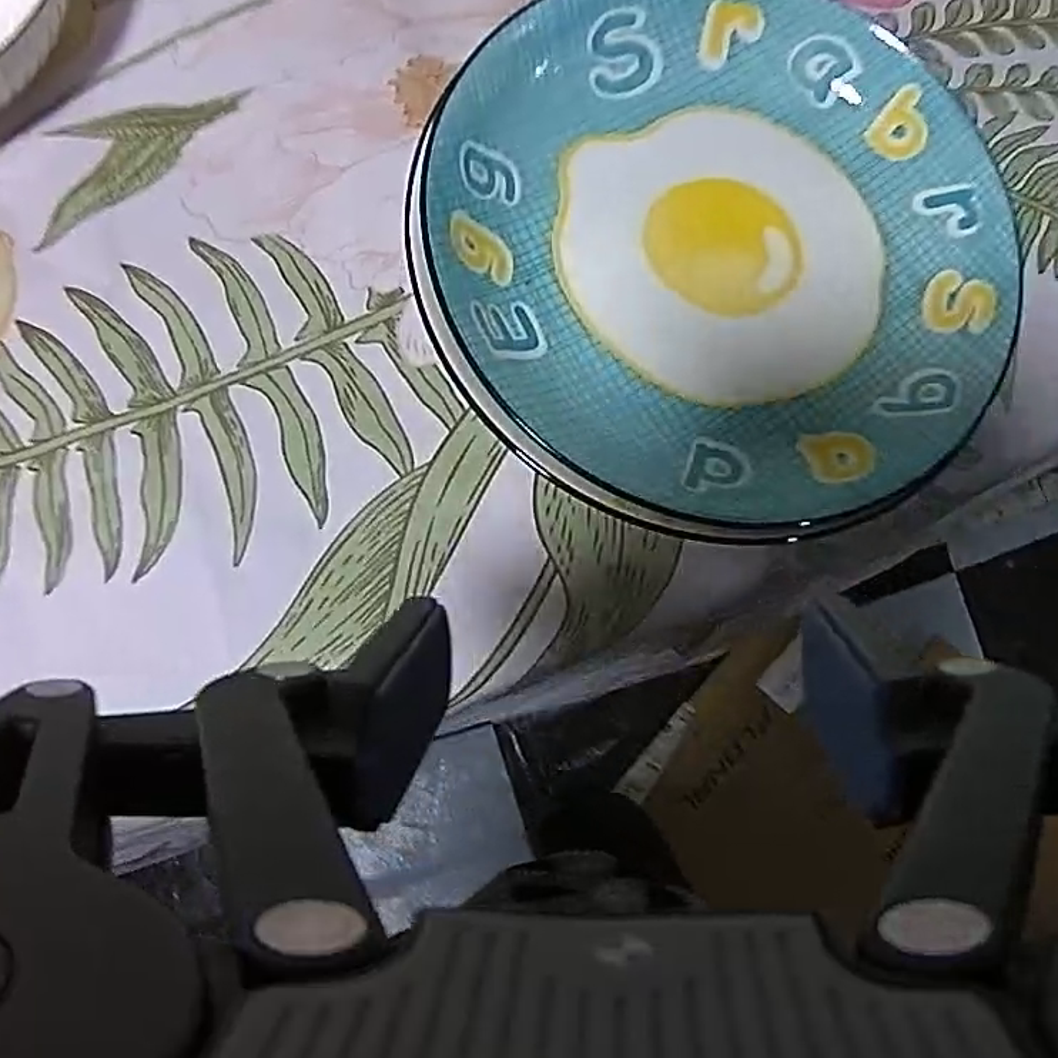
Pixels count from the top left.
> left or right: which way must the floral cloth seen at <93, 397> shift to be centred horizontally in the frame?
Right
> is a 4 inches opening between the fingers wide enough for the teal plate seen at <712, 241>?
No
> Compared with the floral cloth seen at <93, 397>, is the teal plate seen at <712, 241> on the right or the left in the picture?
Right
